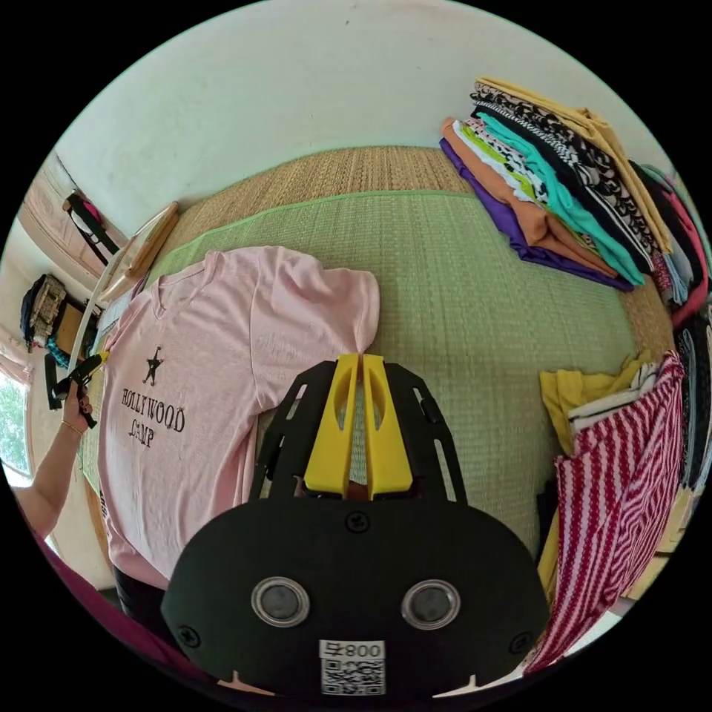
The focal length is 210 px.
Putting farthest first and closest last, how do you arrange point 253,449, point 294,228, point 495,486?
point 294,228 > point 253,449 > point 495,486

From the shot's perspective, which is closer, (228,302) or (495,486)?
(495,486)

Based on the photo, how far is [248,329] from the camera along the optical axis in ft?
0.72

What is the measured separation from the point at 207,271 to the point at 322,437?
13.61 inches

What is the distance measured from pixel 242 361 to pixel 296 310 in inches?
3.36

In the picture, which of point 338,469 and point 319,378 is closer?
point 338,469

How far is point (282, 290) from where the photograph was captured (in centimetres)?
21.7

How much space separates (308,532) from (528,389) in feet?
0.69

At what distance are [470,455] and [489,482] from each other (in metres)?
0.03

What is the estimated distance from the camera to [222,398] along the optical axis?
0.21m

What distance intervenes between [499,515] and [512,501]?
1.8cm

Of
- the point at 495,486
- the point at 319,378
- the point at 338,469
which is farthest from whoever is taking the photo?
the point at 495,486

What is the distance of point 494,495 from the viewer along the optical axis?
0.443ft

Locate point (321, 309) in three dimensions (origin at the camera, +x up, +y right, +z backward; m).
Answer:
(0.050, -0.036, -0.200)

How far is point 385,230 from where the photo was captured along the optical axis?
0.795 ft

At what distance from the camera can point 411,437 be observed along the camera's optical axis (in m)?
0.07

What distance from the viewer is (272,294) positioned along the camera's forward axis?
0.23m

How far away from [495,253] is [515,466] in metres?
0.24

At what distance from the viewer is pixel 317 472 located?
0.200 ft

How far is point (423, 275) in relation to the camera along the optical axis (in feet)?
0.70

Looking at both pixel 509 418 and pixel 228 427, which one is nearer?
pixel 509 418

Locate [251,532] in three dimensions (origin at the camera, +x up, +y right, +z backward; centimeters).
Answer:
(-4.5, -2.8, -3.8)

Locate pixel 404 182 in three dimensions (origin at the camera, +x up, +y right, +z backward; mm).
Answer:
(308, 80, -275)
